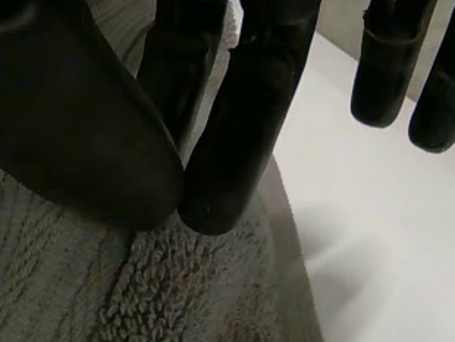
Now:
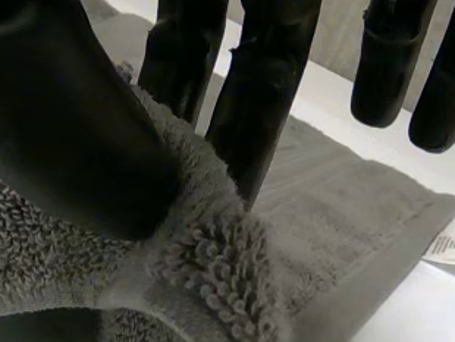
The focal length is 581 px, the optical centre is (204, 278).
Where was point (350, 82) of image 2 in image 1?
hidden
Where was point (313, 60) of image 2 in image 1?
out of view
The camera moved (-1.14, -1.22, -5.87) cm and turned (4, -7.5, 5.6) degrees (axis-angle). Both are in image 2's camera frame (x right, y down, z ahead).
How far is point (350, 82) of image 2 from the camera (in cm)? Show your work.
Match in image 1: hidden, so can't triangulate
Depth by eye ~ 64.5 cm
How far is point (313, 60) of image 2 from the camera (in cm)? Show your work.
Match in image 1: out of view, so can't triangulate
Depth by eye ~ 67.4 cm
